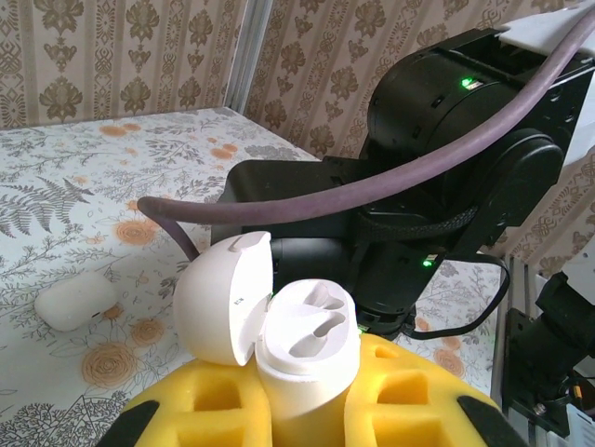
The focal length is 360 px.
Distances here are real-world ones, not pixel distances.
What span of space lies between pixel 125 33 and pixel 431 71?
634mm

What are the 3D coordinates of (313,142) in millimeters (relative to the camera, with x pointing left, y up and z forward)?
(-32, 198, 878)

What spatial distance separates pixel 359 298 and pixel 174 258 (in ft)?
0.912

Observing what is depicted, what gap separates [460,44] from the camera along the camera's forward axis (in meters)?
0.172

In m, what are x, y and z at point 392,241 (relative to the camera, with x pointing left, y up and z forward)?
(-0.044, -0.008, 0.175)

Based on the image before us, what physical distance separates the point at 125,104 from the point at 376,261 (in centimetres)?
67.7

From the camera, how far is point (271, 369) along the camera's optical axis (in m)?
0.066

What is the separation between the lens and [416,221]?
0.516ft

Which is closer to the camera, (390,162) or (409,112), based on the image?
(409,112)

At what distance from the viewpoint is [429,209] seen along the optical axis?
0.162 m

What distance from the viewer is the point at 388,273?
0.185 metres

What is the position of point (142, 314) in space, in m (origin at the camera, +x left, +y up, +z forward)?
(0.149, -0.085, 0.340)

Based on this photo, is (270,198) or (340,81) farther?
(340,81)

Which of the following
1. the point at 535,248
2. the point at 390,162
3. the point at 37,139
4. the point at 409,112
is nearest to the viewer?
the point at 409,112

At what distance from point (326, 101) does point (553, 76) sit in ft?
2.419

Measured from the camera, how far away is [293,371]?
6.4 centimetres

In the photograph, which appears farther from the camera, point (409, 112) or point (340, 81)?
point (340, 81)

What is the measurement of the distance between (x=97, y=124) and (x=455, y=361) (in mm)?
645

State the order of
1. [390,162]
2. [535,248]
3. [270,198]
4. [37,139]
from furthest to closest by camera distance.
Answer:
1. [535,248]
2. [37,139]
3. [390,162]
4. [270,198]

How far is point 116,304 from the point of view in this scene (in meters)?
0.339

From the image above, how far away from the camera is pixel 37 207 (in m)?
0.404

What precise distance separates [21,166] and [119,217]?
0.481 ft

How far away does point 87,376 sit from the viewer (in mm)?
279
